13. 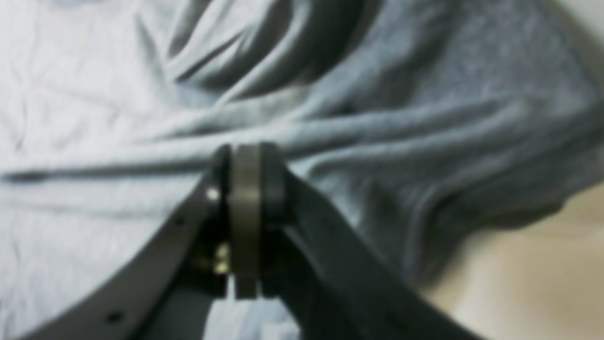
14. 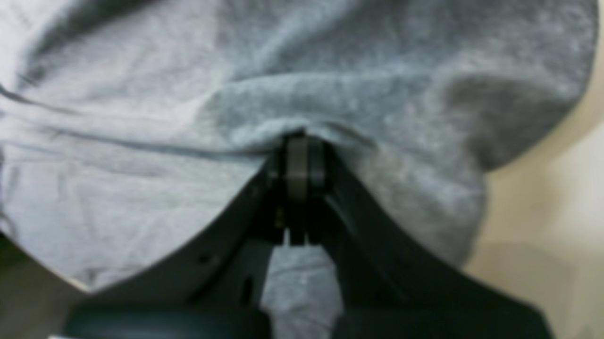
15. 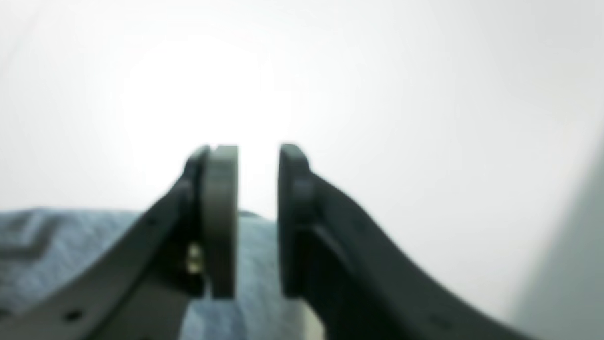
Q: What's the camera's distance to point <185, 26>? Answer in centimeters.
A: 28.3 cm
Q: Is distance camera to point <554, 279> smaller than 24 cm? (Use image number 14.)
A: Yep
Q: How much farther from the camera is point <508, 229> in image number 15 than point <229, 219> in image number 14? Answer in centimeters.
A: 15.2 cm
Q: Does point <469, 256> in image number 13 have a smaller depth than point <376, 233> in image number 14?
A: Nope
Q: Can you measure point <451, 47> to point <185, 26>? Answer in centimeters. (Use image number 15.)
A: 18.9 cm
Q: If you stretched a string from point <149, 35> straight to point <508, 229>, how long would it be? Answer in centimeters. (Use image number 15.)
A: 28.5 cm
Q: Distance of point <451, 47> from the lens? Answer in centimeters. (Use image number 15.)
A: 24.8 cm
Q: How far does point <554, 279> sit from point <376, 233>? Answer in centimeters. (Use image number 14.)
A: 12.0 cm
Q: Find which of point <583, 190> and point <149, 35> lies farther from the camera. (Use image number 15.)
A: Point <149, 35>
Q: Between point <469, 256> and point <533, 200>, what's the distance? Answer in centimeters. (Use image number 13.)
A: 3.2 cm
